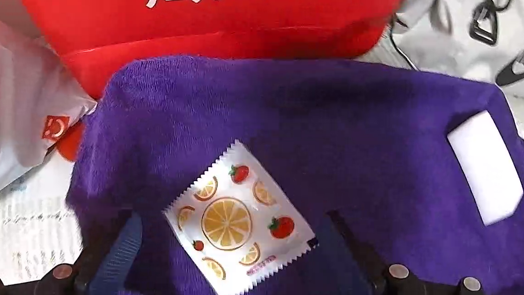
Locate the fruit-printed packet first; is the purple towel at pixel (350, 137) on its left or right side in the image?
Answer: right
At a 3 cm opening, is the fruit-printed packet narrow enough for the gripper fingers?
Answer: nope
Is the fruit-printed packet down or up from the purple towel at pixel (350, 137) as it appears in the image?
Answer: down
